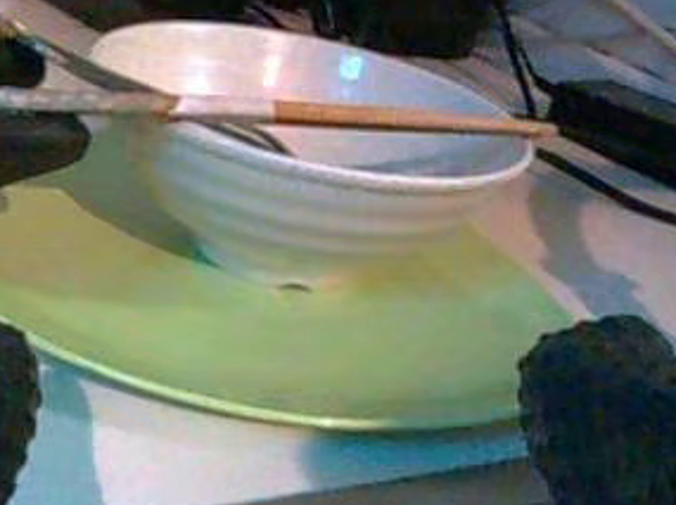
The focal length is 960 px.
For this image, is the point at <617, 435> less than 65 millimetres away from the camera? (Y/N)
N.
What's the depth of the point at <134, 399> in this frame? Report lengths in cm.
28 centimetres.
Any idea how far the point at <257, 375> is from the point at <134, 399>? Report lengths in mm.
38 millimetres.
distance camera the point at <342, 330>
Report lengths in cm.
32 centimetres.
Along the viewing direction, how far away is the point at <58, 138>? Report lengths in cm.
27 centimetres.
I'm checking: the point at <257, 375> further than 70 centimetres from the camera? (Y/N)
N.
